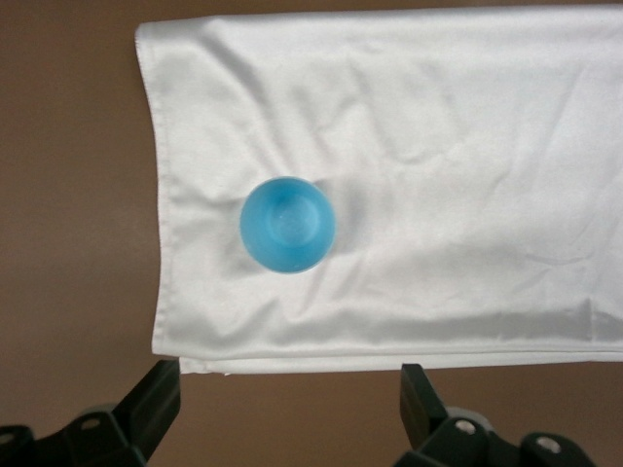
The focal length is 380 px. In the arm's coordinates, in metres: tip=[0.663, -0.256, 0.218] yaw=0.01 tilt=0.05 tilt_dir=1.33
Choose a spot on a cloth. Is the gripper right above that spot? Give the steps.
Cloth: pixel (458, 133)
Where the gripper would land: (302, 291)
Gap right in the image ≈ 0.158 m
Gap up in the image ≈ 0.152 m
Image right, in the arm's axes = (cos(yaw), sin(yaw)) = (cos(0.01), sin(0.01)) = (1.000, 0.010)
Image up, in the arm's axes = (-sin(yaw), cos(yaw)) = (-0.010, 1.000)
Move = gap right × image right + gap up × image up = 0.158 × (1.000, 0.010) + 0.152 × (-0.010, 1.000) = (0.156, 0.154) m
Goal = tip + move = (0.663, -0.256) + (0.156, 0.154) = (0.819, -0.102) m
Length of the move = √(0.156² + 0.154²) = 0.219 m
Lined up (within 0.02 m)? 0.219 ≥ 0.02, so no
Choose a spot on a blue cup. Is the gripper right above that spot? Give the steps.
Blue cup: pixel (286, 218)
Where the gripper would land: (302, 291)
Gap right in the image ≈ -0.012 m
Gap up in the image ≈ 0.073 m
Image right, in the arm's axes = (cos(yaw), sin(yaw)) = (cos(0.01), sin(0.01)) = (1.000, 0.010)
Image up, in the arm's axes = (-sin(yaw), cos(yaw)) = (-0.010, 1.000)
Move = gap right × image right + gap up × image up = -0.012 × (1.000, 0.010) + 0.073 × (-0.010, 1.000) = (-0.013, 0.073) m
Goal = tip + move = (0.663, -0.256) + (-0.013, 0.073) = (0.650, -0.183) m
Length of the move = √((-0.013)² + 0.073²) = 0.074 m
Lined up (within 0.02 m)? 0.074 ≥ 0.02, so no
